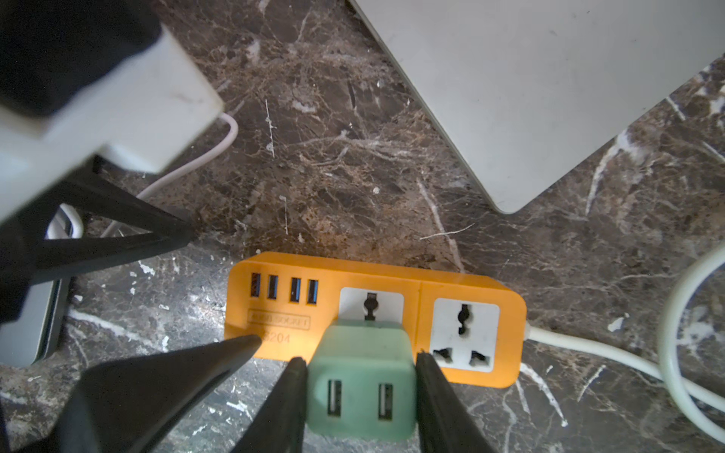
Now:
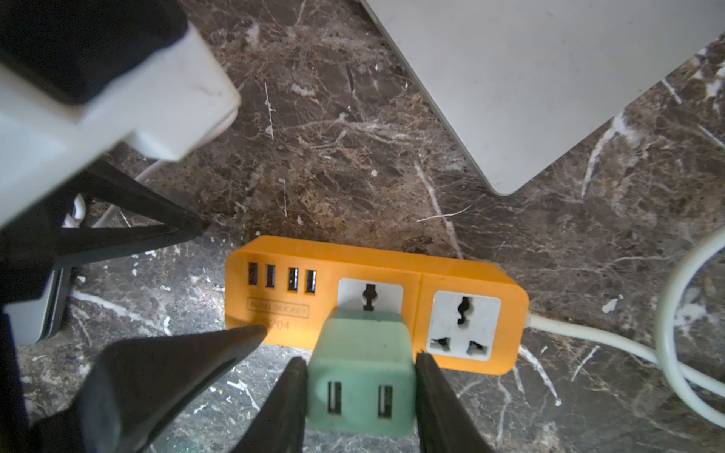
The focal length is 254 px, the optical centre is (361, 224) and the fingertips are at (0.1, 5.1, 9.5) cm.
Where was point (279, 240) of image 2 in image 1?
[280, 254]
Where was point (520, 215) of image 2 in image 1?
[524, 233]
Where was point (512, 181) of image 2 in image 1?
[516, 199]
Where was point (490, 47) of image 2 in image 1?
[492, 64]
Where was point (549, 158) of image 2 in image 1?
[555, 176]
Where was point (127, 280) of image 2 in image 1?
[125, 299]
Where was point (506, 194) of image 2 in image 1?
[510, 213]
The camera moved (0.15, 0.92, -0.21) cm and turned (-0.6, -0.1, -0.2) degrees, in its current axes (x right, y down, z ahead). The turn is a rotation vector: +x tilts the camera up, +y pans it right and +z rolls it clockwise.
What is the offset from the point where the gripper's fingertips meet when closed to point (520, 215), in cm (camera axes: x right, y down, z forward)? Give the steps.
Match in image 1: (524, 233)
Lens distortion: small, but non-square pixels can throw off triangulation
Depth by eye: about 16.3 cm
Right of the camera = (x - centre x) * depth / focal length = (520 - 361) * 16.3 / 254 = 10.2 cm
Down from the camera = (y - centre y) * depth / focal length = (215 - 224) * 16.3 / 254 = -0.6 cm
Offset = (right, down, depth) - fingertips = (10.2, -0.6, 16.3) - (0.1, 5.1, 9.5) = (10.1, -5.7, 6.8) cm
If I closed now, would that point be between the fingertips? no
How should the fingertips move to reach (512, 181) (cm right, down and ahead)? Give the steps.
Match in image 1: (516, 199)
Lens distortion: small, but non-square pixels can throw off triangulation
Depth by eye: about 15.0 cm
Right of the camera: about 9.0 cm
Down from the camera: about -2.4 cm
Offset = (right, down, depth) - fingertips = (9.0, -2.4, 15.0) - (0.1, 5.1, 9.5) = (8.9, -7.5, 5.5) cm
If I closed now, would that point be between the fingertips? no
